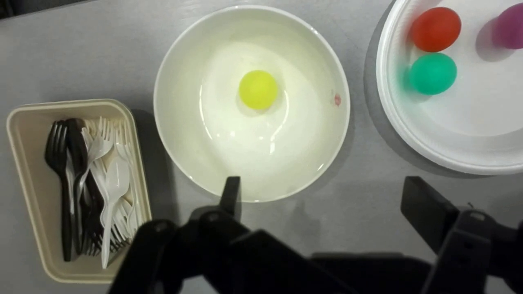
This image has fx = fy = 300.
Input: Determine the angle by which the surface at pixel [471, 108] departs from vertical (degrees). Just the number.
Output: 87
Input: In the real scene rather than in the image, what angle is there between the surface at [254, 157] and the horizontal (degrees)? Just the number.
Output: 32
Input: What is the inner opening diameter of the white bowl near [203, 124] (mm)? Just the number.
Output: 166
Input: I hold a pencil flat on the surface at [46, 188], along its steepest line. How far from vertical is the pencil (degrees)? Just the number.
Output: 18
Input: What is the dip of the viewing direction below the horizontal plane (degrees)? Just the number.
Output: 75
